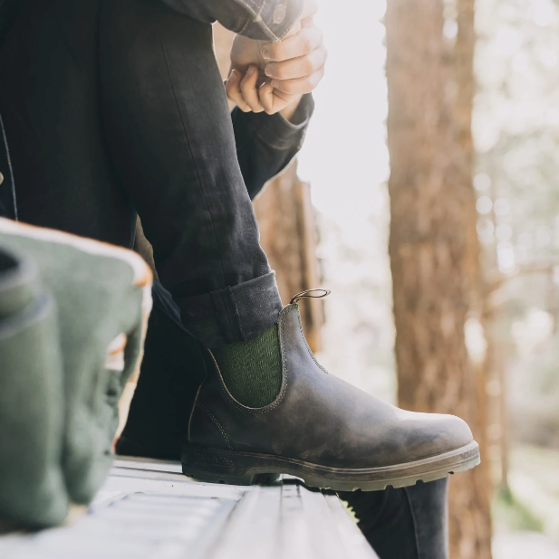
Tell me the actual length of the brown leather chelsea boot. Approximately 29.2 centimetres
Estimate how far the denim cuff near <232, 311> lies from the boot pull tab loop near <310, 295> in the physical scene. Approximately 12.8 centimetres
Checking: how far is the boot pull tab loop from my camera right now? Approximately 94.9 centimetres
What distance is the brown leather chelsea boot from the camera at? Approximately 87.3 centimetres
